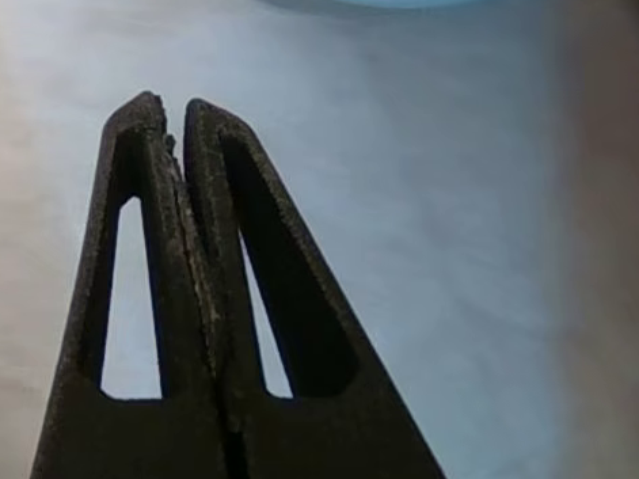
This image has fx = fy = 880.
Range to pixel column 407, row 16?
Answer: 800 mm.
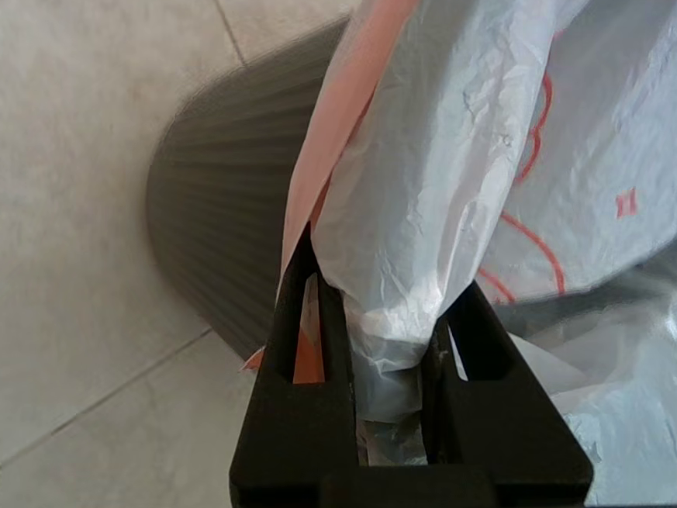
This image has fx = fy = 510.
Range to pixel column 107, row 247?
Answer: 358 mm.
